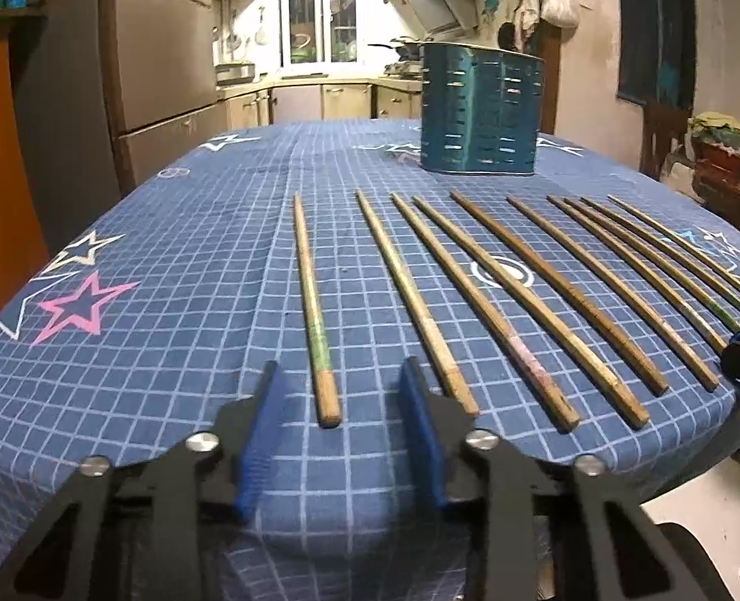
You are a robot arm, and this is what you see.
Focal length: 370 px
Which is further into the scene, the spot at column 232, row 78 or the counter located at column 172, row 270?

the spot at column 232, row 78

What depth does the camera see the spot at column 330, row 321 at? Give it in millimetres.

164 mm

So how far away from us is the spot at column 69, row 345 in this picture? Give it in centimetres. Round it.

14 cm

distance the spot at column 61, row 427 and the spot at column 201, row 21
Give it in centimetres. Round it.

118 cm

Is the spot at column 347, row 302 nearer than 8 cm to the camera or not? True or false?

false

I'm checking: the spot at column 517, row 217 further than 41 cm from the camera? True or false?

false

